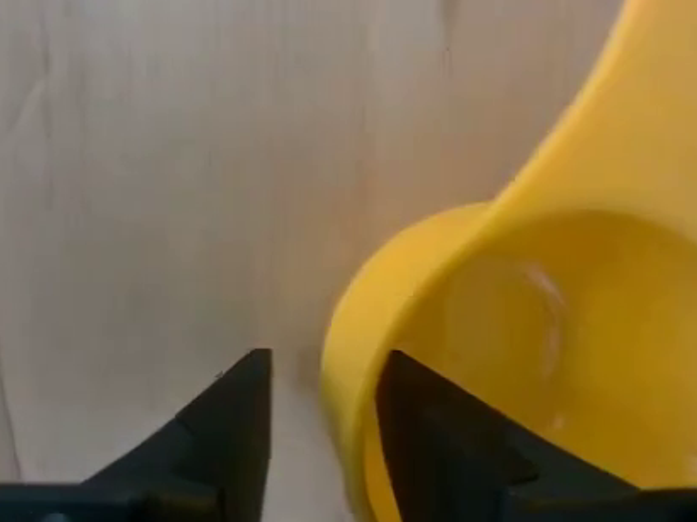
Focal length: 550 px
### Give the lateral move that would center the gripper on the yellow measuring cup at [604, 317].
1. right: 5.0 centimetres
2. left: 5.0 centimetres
1. right: 5.0 centimetres

